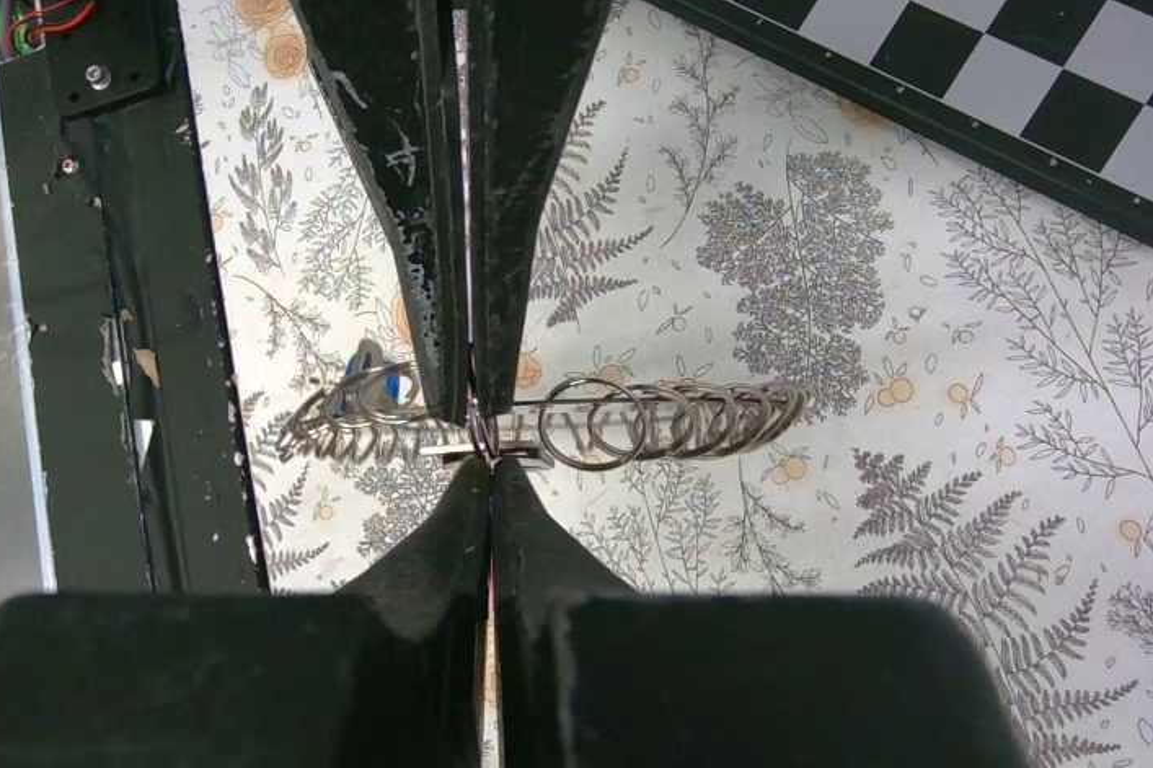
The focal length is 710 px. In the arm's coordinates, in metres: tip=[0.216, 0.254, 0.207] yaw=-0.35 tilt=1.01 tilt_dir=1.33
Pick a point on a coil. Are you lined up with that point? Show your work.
Coil: pixel (617, 424)
Going straight down, the gripper lands at: (570, 472)
Error right in the picture ≈ 0.023 m
Error up in the picture ≈ 0.023 m
Picture right, in the arm's axes = (cos(yaw), sin(yaw)) = (cos(-0.35), sin(-0.35)) = (0.939, -0.343)
Picture up, in the arm's axes = (-sin(yaw), cos(yaw)) = (0.343, 0.939)
Move = error right × picture right + error up × picture up = 0.023 × (0.939, -0.343) + 0.023 × (0.343, 0.939) = (0.029, 0.014) m
New position = tip + move = (0.216, 0.254) + (0.029, 0.014) = (0.245, 0.268) m
Distance to move = √(0.029² + 0.014²) = 0.032 m
Lined up (within 0.02 m)? 0.032 ≥ 0.02, so no
